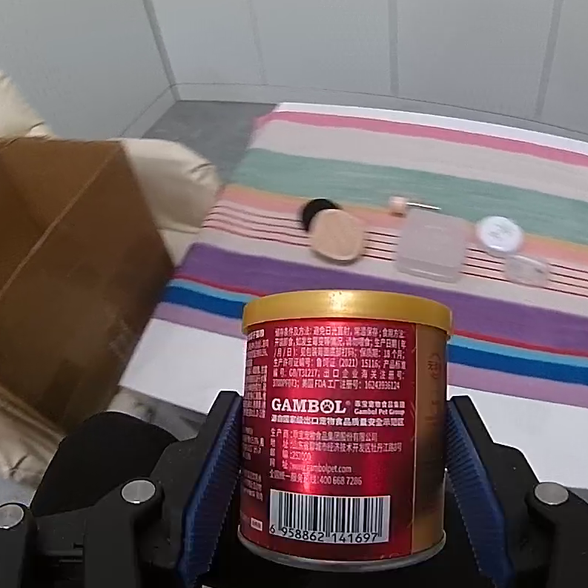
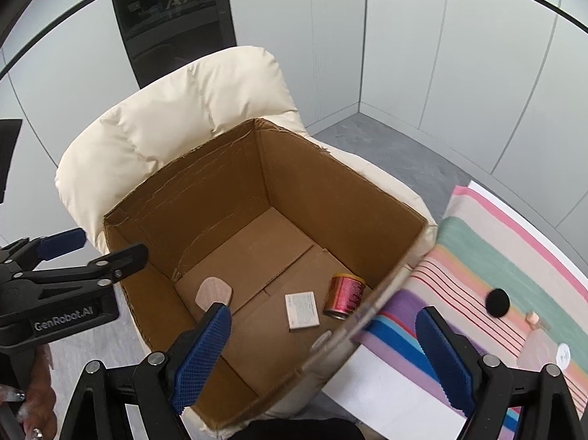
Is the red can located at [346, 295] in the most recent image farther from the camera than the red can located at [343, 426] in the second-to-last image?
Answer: yes
